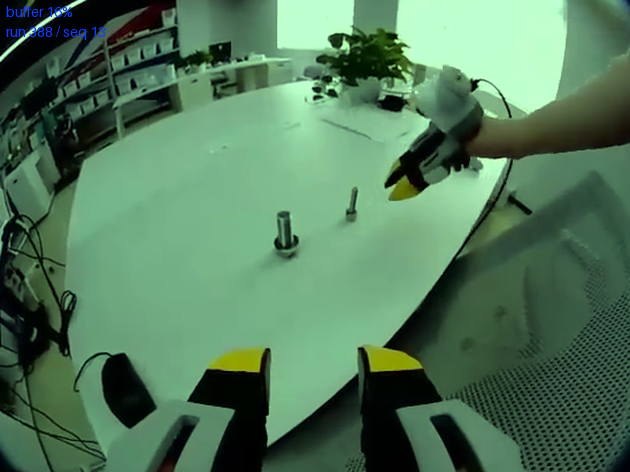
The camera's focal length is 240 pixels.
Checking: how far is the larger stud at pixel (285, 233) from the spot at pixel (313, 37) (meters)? 3.863 meters
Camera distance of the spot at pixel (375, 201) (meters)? 0.441 meters
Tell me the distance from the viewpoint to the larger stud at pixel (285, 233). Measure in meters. 0.320 meters
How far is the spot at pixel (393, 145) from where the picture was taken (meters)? 0.629 meters
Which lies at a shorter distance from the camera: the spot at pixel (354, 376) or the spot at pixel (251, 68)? the spot at pixel (354, 376)
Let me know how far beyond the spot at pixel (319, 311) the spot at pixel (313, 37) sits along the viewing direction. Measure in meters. 2.474 meters
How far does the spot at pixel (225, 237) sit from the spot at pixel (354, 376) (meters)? 0.276 meters
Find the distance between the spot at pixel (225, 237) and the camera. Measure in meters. 0.370 meters
